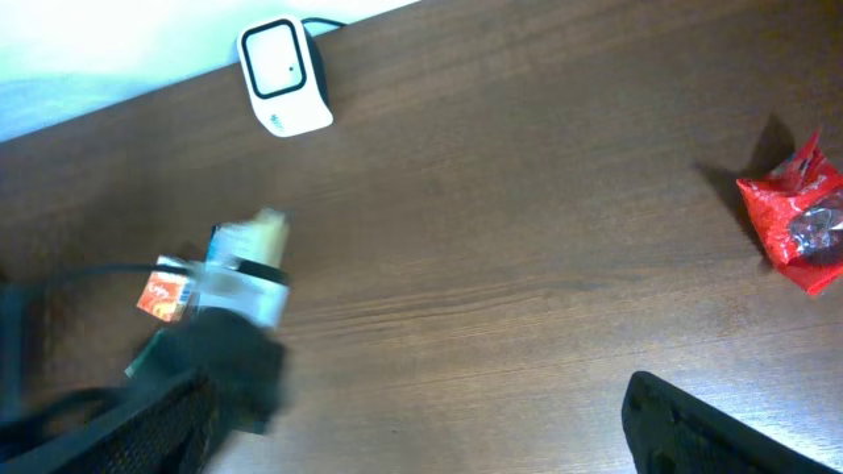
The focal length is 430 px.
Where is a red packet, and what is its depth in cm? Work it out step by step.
Location: (794, 199)
Endpoints: (778, 166), (837, 275)
Apparent span = √((837 - 778)² + (275 - 166)²) = 124 px
Real span ≈ 11.8 cm
Depth = focal length · real span / apparent span = 430 · 11.8 / 124 = 40.9 cm
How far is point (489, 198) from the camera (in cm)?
51.1
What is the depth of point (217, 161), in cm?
60.7
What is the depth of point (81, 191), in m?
0.65
